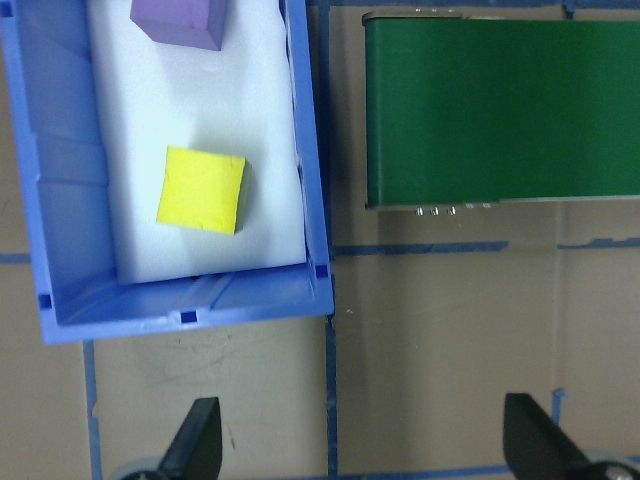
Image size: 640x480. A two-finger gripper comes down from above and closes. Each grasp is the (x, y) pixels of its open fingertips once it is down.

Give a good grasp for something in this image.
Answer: [[158, 184], [256, 199]]

